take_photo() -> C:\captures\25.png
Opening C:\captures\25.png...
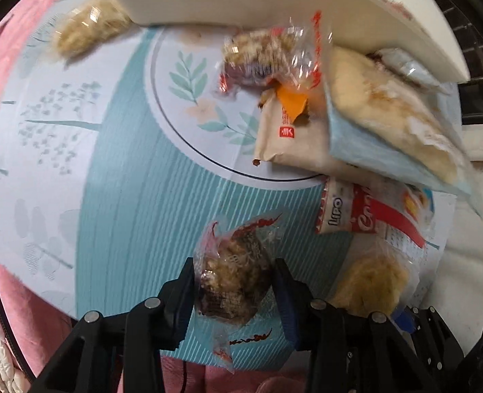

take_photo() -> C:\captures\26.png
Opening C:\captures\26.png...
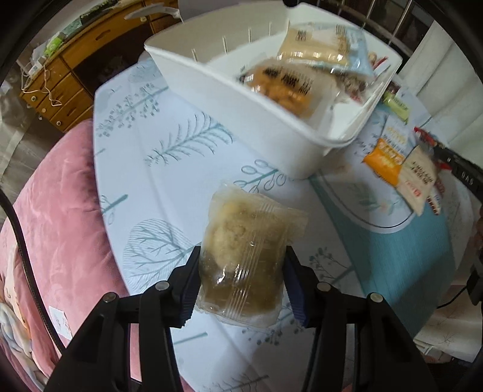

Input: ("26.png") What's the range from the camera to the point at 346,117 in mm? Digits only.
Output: 201
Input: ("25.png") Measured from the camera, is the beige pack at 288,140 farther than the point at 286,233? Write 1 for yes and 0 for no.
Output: 0
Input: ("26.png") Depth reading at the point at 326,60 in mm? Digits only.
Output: 163
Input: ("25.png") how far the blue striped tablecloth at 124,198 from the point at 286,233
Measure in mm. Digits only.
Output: 119
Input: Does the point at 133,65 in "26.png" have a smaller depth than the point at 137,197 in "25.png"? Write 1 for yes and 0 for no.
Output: 0
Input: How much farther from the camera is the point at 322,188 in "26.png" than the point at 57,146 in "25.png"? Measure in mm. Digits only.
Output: 60
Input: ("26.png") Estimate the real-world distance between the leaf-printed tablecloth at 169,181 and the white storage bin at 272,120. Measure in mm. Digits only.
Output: 124
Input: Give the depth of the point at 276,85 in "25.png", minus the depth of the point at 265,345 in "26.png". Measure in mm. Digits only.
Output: -22
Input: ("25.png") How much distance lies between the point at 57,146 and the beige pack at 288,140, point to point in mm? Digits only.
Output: 178
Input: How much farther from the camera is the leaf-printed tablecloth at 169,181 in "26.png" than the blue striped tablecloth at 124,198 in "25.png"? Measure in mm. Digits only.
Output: 53
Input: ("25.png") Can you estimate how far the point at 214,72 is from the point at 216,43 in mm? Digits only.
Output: 27
